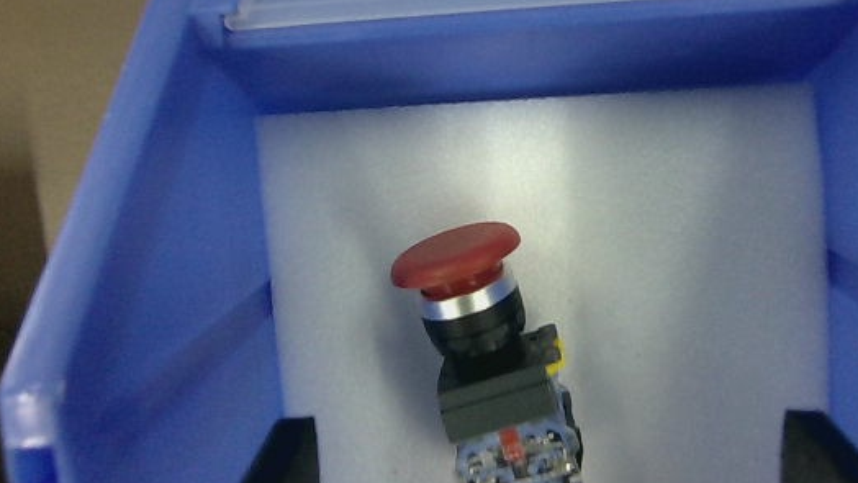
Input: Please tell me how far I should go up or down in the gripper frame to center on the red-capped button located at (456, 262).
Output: up by 2.5 centimeters
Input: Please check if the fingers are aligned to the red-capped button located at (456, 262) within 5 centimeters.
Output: yes
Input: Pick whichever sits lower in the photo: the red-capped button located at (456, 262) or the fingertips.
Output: the fingertips
